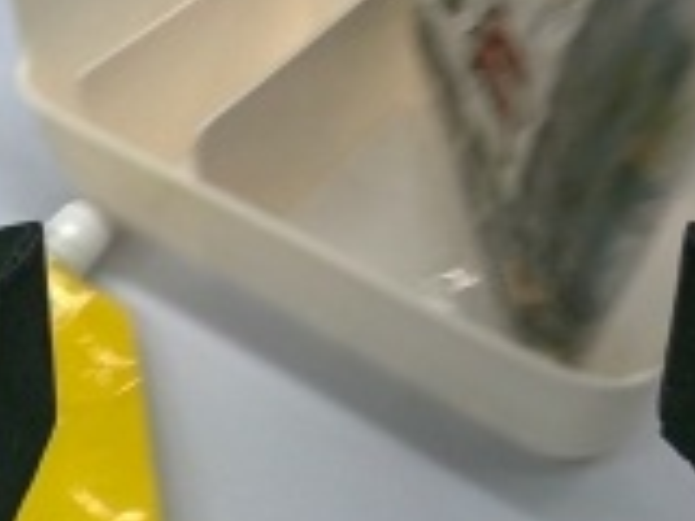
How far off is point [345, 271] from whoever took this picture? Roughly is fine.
25 centimetres.
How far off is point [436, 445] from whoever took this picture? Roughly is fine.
27 centimetres.
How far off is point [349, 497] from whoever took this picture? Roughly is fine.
26 centimetres.
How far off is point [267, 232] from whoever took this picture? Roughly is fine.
26 centimetres.
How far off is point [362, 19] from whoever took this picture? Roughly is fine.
32 centimetres.
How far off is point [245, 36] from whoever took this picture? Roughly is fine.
35 centimetres.
